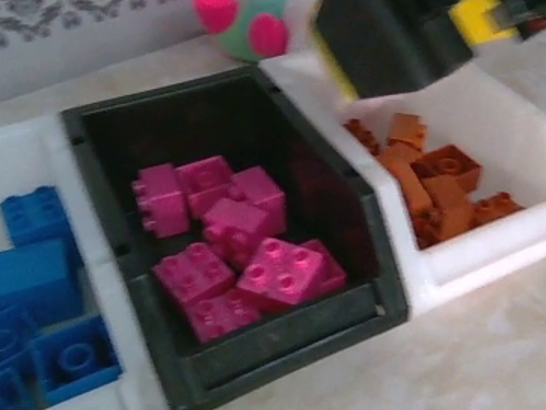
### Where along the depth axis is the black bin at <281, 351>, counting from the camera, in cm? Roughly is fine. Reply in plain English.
Roughly 27 centimetres.

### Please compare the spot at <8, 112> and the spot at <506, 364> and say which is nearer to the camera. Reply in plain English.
Closer: the spot at <506, 364>

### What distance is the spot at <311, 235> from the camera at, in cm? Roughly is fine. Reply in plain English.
36 centimetres from the camera.

